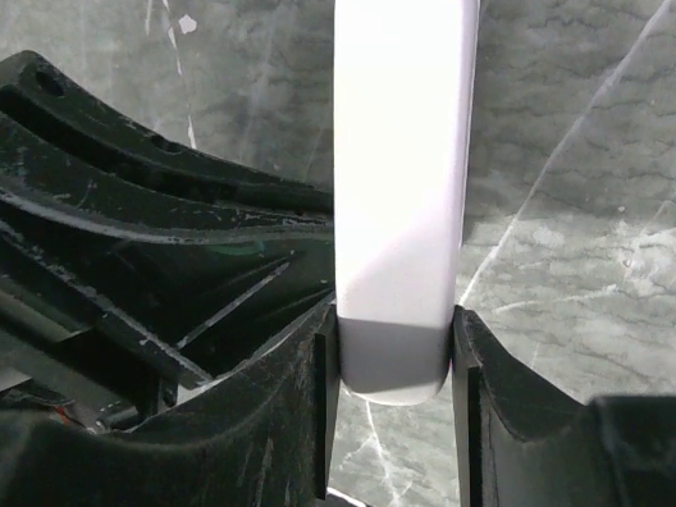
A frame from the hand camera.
Give me the range from the camera to the point at (636, 384).
about 182 mm
Give me the range from the camera to the point at (133, 54).
about 238 mm
Give me the range from the camera to the point at (620, 361).
about 181 mm
Give me the range from the camera to the point at (337, 501).
about 339 mm
Give me the range from the camera to the point at (200, 247).
about 167 mm
Give me the range from the camera to the point at (147, 371).
about 182 mm
